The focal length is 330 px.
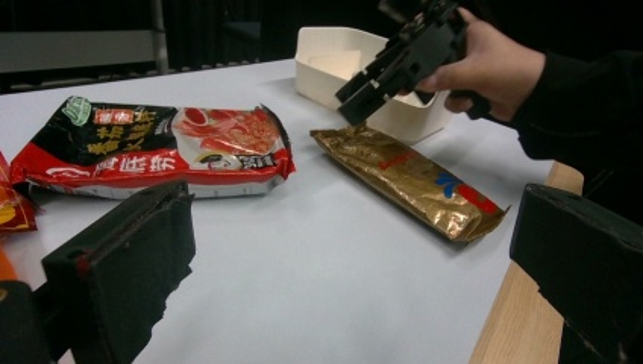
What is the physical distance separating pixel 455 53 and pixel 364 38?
0.883 feet

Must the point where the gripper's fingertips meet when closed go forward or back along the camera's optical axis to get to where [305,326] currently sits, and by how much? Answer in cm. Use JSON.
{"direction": "forward", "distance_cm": 7.6}

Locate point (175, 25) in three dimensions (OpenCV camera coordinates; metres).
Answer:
(-0.986, -1.059, 2.199)

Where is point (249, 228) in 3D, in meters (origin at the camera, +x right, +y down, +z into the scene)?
(-0.055, 0.035, 0.250)

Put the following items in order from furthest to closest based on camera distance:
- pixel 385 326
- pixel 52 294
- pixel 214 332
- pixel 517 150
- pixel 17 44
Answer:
pixel 17 44
pixel 517 150
pixel 385 326
pixel 214 332
pixel 52 294

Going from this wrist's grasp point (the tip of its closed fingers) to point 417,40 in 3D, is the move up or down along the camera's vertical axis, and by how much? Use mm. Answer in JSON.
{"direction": "up", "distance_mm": 123}

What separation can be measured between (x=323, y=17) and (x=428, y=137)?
1053 millimetres

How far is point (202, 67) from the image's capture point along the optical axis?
8.196 ft

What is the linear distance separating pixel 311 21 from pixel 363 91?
1214 millimetres

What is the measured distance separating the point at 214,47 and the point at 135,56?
0.898 meters

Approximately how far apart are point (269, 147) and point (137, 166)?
10.6 cm

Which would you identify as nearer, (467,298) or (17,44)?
(467,298)

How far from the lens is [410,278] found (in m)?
0.234

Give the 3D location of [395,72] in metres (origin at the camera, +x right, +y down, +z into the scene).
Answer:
(0.060, -0.091, 0.270)

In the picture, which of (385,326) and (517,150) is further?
(517,150)

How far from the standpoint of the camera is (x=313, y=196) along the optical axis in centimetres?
29.6

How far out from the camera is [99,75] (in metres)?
1.801

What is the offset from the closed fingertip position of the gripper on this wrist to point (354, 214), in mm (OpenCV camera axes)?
(18, 20, 172)

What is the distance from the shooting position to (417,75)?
0.891 feet

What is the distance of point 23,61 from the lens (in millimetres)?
1352

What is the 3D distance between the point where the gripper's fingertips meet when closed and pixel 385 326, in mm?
120

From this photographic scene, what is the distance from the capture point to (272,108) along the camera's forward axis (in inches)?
17.77

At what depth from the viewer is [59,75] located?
5.498 feet

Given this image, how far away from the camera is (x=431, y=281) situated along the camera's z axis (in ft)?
0.775

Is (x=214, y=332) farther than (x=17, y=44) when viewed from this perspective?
No

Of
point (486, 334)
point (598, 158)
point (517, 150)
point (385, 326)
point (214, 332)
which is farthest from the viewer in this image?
point (517, 150)

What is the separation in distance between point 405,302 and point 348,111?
0.543 feet
